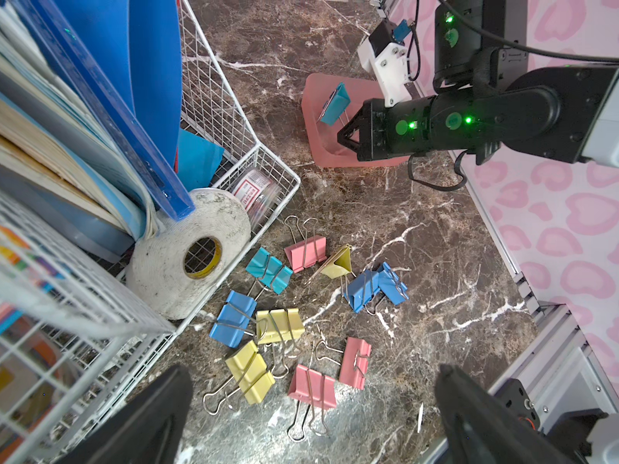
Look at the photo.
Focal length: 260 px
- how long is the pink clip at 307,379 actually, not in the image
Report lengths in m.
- 0.055 m
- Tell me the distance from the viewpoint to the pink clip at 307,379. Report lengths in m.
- 0.297 m
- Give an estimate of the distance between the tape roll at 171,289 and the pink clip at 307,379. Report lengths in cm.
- 17.8 cm
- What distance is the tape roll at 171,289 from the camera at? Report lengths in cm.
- 22.3 cm
